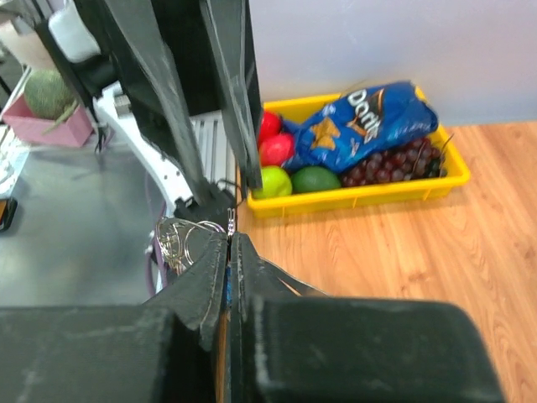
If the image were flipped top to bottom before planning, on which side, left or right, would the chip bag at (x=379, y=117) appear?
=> Right.
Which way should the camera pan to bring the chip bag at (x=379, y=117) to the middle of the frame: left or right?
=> Right.
